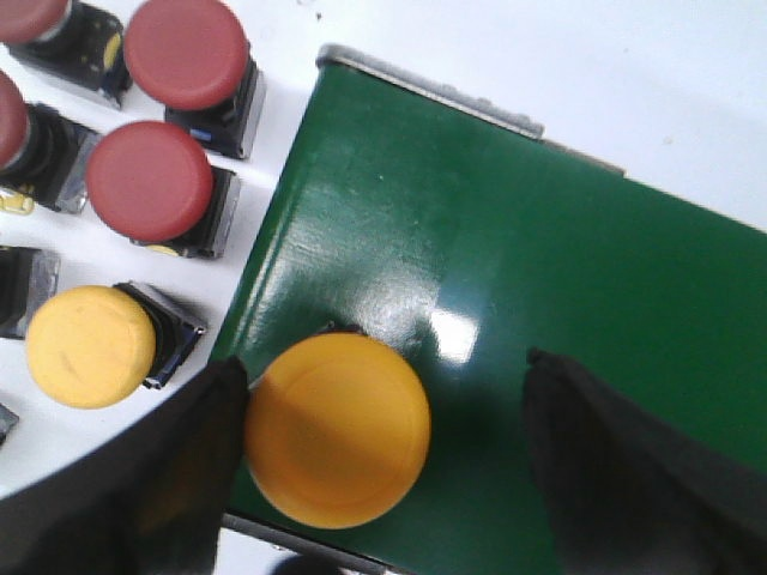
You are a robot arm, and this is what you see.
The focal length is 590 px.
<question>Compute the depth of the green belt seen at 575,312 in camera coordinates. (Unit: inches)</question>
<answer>8.0 inches.</answer>
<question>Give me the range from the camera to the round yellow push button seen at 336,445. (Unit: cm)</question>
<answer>12.3 centimetres.</answer>
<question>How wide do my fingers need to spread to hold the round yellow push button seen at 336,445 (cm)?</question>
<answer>4.0 centimetres.</answer>
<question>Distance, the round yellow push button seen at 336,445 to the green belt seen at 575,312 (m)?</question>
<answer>0.113 metres.</answer>
